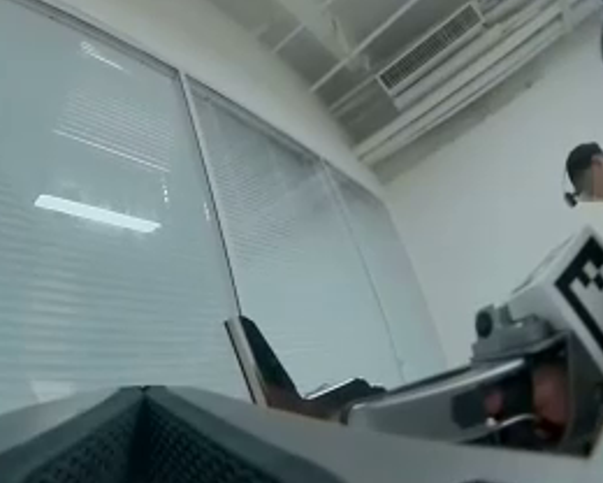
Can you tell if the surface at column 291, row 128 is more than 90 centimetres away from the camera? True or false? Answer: True.
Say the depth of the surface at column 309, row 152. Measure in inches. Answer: Looks like 83.9 inches.
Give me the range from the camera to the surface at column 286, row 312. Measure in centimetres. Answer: I'd estimate 117.8 centimetres.
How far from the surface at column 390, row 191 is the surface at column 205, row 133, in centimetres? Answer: About 255.2 centimetres apart.
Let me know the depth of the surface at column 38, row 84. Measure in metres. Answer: Looks like 0.643 metres.
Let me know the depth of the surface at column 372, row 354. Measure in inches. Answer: About 65.2 inches.
